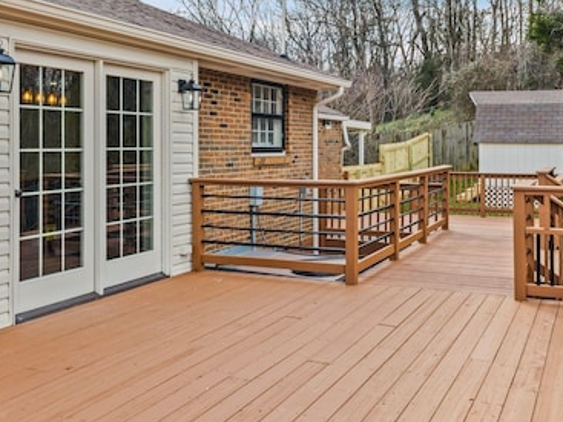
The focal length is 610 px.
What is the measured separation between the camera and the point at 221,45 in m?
6.96

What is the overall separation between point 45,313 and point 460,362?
304 cm

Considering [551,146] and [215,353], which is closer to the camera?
[215,353]

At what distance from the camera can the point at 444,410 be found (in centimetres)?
290

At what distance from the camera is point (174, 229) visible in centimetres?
608

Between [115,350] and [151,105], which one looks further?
[151,105]

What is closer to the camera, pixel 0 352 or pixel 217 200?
pixel 0 352

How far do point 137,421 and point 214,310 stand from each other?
76.6 inches

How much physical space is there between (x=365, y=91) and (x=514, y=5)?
688 centimetres

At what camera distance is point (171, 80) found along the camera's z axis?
5913 mm

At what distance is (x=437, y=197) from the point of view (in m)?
9.83

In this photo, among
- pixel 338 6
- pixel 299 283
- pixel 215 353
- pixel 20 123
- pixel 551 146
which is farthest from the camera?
pixel 338 6

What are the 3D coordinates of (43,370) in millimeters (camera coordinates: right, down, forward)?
(-1322, 888, 3542)

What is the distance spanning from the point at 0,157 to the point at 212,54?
8.10 ft

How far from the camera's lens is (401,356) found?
3.70 m

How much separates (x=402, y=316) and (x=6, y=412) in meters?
2.73

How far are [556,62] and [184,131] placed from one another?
15.8 metres

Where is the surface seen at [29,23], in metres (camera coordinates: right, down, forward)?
(-1.81, -1.36, 4.49)

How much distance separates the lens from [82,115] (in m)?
4.99

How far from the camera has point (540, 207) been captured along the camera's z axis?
4.92 metres

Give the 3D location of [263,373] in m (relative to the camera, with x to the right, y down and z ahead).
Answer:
(-0.10, 0.90, 3.43)

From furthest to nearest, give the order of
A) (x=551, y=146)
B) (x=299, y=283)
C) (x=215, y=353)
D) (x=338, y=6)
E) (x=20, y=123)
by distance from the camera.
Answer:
(x=338, y=6), (x=551, y=146), (x=299, y=283), (x=20, y=123), (x=215, y=353)

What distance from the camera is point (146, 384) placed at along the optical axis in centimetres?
330
